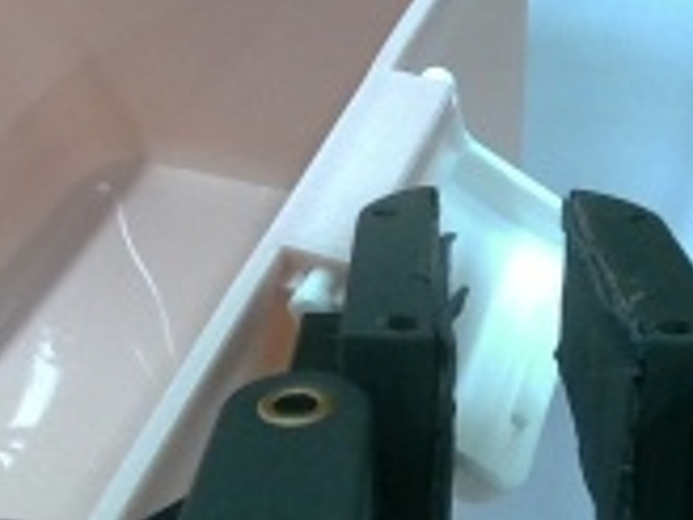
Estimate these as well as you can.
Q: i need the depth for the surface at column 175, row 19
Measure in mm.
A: 269 mm
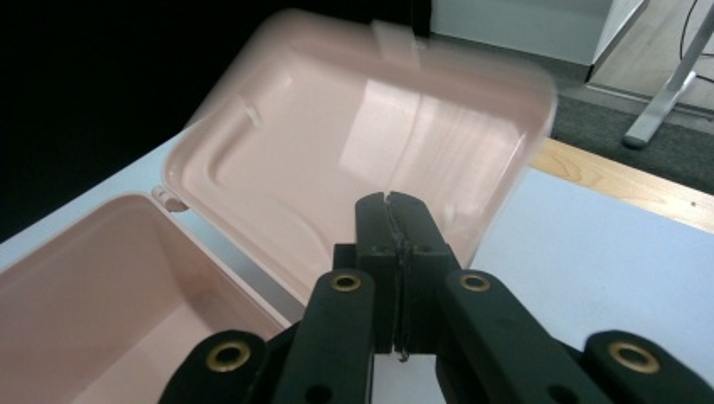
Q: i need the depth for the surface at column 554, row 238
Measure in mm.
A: 317 mm
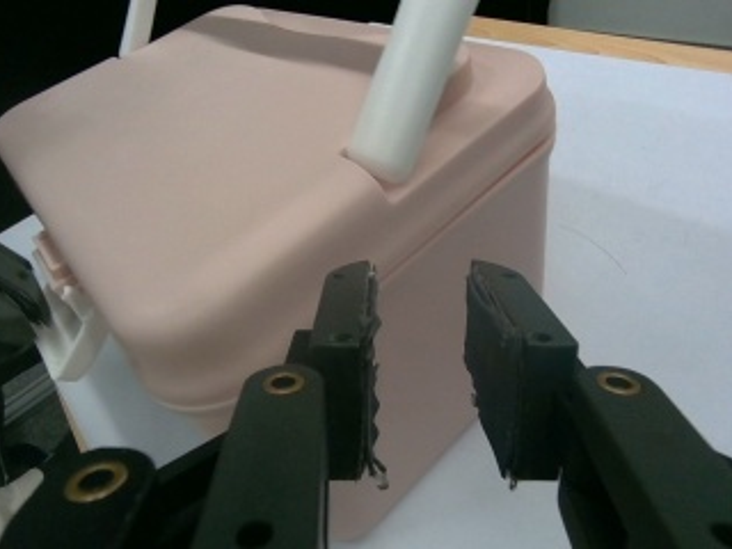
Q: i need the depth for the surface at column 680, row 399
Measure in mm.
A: 217 mm
